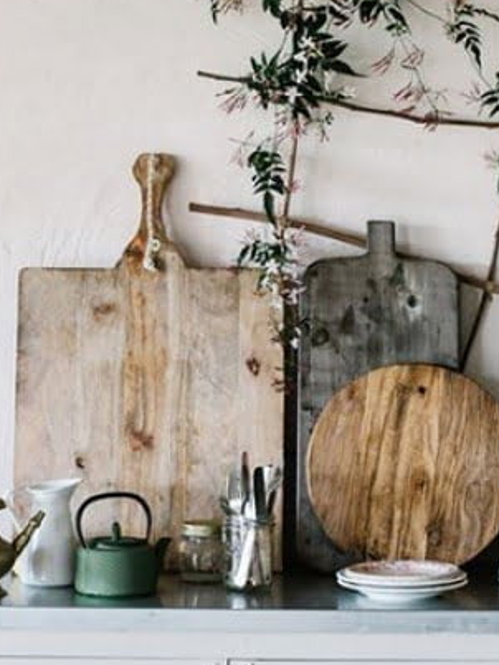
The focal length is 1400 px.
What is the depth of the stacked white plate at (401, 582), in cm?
266.0
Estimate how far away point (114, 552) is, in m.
2.69
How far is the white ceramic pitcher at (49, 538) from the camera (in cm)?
278.1
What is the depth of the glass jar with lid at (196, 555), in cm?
284.2
